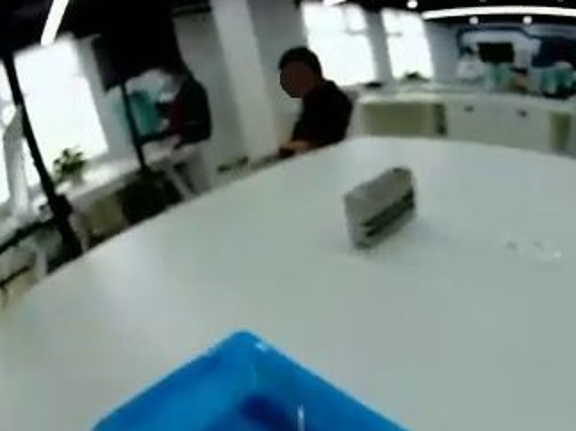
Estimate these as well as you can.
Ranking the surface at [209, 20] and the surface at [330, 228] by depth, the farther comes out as the surface at [209, 20].
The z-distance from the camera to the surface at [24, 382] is 326 millimetres.
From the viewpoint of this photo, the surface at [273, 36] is 3657 millimetres away.
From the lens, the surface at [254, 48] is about 3590 millimetres away.
